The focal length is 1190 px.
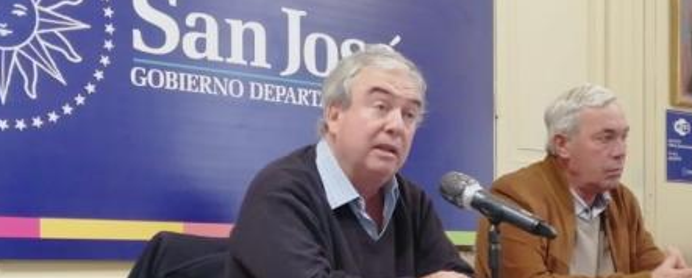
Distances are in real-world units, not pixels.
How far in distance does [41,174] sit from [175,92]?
1.41 feet

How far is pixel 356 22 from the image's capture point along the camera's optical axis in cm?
358

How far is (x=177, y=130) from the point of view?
3152 mm

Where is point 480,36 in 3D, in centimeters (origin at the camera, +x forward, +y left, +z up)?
(392, -44, 34)

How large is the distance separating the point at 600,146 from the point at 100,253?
1.27 metres

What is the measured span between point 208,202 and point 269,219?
3.75 feet

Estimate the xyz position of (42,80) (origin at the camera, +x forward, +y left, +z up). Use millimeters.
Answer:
(2915, 738, 143)

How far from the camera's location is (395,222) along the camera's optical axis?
7.86 ft

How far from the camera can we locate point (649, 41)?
452 cm

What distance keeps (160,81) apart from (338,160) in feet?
3.19

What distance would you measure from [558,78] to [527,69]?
188 mm

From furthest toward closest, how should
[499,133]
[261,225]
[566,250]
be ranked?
[499,133] → [566,250] → [261,225]

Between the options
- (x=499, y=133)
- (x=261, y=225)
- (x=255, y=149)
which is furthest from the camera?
(x=499, y=133)

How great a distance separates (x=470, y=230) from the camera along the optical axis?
151 inches

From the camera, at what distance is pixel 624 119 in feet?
9.75

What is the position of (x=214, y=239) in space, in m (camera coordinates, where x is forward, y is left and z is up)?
(2.63, 0.29, -0.22)

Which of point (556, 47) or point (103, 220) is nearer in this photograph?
point (103, 220)

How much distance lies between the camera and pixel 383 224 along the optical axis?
7.73ft

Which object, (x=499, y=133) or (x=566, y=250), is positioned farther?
(x=499, y=133)

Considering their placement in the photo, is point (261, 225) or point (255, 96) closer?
point (261, 225)

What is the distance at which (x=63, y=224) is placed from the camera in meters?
2.96

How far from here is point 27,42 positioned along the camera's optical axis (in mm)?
2891

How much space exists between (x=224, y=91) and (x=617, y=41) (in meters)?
1.80
